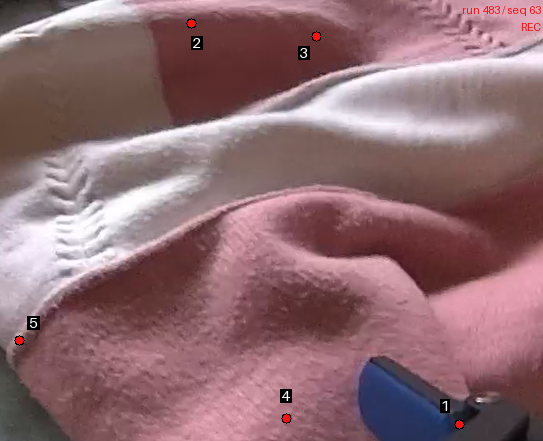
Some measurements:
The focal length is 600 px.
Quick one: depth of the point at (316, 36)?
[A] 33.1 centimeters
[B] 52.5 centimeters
[A] 33.1 centimeters
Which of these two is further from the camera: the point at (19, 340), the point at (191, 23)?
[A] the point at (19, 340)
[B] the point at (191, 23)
[B] the point at (191, 23)
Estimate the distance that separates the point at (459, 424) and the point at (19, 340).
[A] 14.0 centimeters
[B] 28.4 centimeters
[A] 14.0 centimeters
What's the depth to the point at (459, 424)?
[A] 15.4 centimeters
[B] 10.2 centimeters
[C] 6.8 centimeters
[B] 10.2 centimeters
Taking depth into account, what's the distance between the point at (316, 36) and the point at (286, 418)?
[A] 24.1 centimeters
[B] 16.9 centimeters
[A] 24.1 centimeters
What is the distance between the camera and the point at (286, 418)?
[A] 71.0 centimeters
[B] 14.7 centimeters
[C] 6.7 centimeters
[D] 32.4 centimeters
[B] 14.7 centimeters
